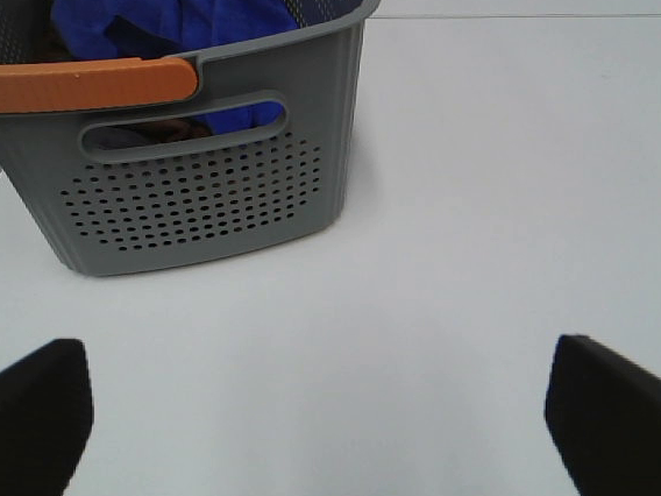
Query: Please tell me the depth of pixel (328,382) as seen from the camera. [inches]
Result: Around 15.3 inches.
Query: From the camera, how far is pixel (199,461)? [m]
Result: Roughly 0.356 metres from the viewpoint.
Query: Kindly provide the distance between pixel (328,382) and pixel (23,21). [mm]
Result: Close to 420 millimetres.
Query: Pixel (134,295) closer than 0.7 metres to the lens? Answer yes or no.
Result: Yes.
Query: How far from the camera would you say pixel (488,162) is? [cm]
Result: 52.9 centimetres, roughly.
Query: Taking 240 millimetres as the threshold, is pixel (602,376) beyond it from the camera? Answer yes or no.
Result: No.
